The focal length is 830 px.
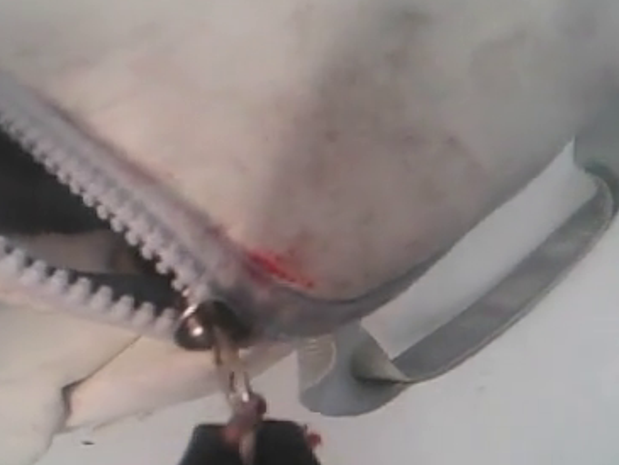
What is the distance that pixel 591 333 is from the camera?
387 mm

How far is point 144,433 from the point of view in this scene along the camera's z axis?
0.303 m

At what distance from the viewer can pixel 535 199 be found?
1.216 feet

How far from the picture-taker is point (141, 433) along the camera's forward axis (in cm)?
30.2

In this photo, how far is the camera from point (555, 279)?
14.70 inches

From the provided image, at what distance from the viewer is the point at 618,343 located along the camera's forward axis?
394 mm

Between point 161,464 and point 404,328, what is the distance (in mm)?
112

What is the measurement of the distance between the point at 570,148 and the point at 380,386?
0.452ft

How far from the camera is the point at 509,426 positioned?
37.0cm

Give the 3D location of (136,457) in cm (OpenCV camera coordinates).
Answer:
(-6.4, 8.3, 30.2)

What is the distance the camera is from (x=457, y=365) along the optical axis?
34.7 centimetres

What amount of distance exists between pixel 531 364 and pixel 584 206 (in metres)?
0.073

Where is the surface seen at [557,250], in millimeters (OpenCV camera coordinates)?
(107, 8, 374)

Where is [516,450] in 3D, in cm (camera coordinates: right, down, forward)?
(8.9, 9.5, 37.2)

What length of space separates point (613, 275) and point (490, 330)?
0.072 meters

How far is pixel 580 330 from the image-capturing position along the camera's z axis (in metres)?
0.385
